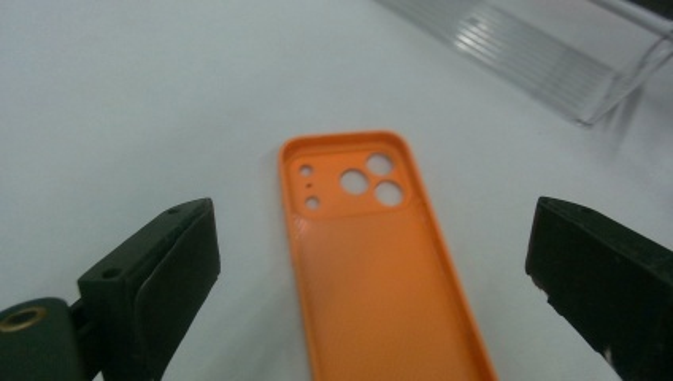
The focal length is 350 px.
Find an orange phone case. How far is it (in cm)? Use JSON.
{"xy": [391, 329], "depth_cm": 15.6}
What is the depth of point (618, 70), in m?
0.30
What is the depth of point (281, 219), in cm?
17.7
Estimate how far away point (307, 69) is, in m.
0.24
